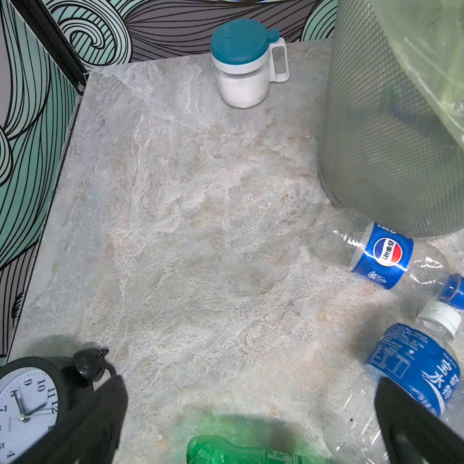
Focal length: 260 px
Looking at the black alarm clock, you'd find the gripper off to the right in this shot.
Of the blue-labelled bottle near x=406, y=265 and the teal lid, the object located closer to the end-effector's fingertips is the blue-labelled bottle.
The vertical direction in the picture that takes the teal lid to the black alarm clock is down.
